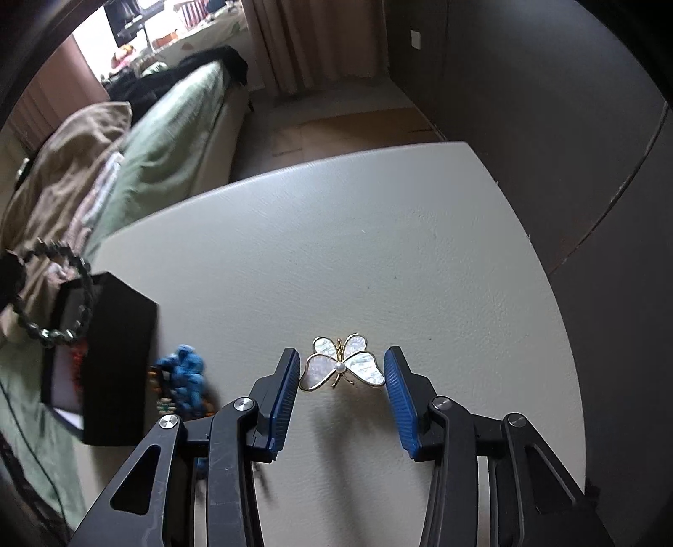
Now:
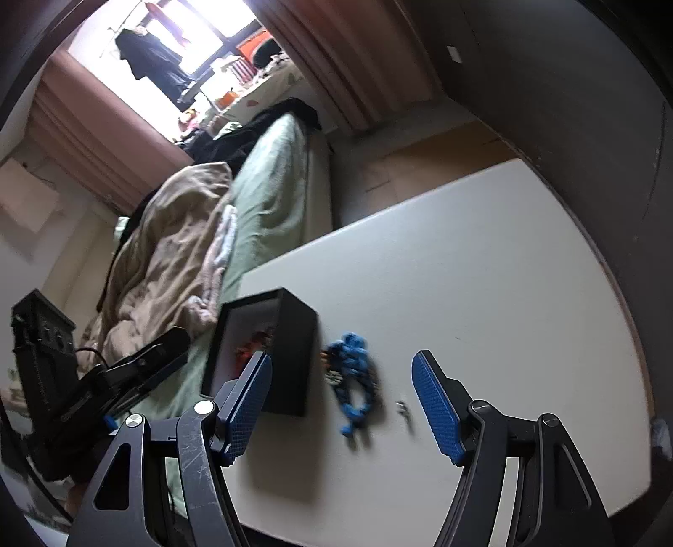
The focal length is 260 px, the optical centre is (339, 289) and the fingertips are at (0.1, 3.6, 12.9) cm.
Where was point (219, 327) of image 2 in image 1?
[56, 315]
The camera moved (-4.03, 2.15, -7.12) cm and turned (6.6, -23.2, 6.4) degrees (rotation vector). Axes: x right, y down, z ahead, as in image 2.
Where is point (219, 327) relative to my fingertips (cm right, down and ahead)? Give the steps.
In image 1: (56, 315)
Lens distortion: too large to triangulate
Depth by eye ≈ 27.8 cm
Right of the camera ≈ -14.0 cm
Down from the camera ≈ 4.4 cm
From the fingertips = (right, down, depth) − fingertips = (-14.0, 4.4, 27.8) − (0.1, 3.6, 12.9) = (-14.1, 0.8, 14.9) cm
Would the fingertips close on that exact spot? no
